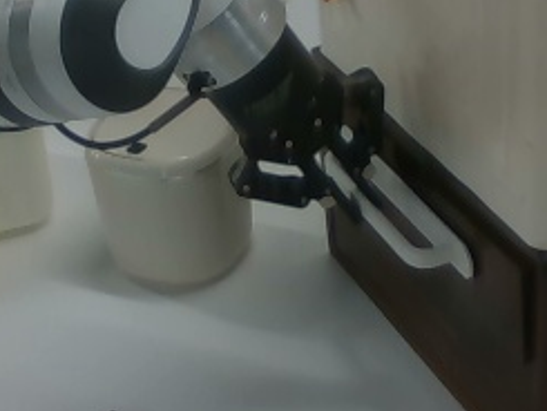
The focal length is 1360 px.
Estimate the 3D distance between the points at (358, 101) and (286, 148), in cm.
6.2
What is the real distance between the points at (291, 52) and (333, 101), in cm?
6.2
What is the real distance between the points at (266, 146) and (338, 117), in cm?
5.5
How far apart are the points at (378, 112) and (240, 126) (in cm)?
10.6
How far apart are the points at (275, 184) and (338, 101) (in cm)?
7.8
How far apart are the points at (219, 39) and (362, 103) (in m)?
0.14
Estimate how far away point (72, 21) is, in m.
0.77
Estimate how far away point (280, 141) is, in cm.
95.2
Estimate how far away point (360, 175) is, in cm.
98.7
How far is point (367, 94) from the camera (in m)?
0.95
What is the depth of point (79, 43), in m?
0.77
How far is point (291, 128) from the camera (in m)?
0.95
